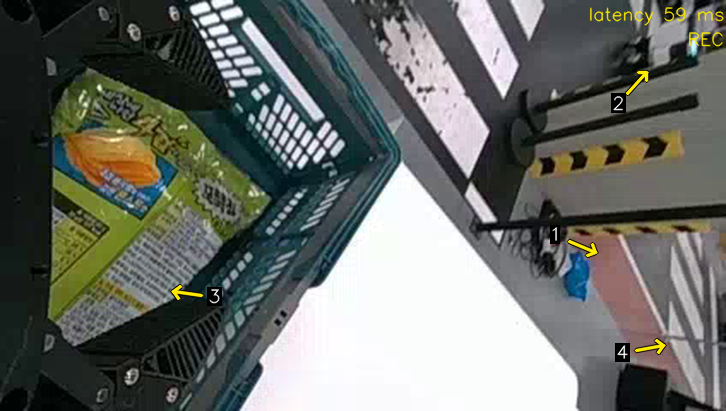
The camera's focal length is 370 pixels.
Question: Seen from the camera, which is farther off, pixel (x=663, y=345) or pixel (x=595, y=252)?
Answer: pixel (x=663, y=345)

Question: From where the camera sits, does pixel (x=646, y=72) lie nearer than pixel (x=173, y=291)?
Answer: No

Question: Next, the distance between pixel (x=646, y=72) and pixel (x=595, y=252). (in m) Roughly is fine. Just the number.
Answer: 1.6

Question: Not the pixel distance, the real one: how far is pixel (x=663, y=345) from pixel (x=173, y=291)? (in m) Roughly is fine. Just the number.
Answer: 5.8

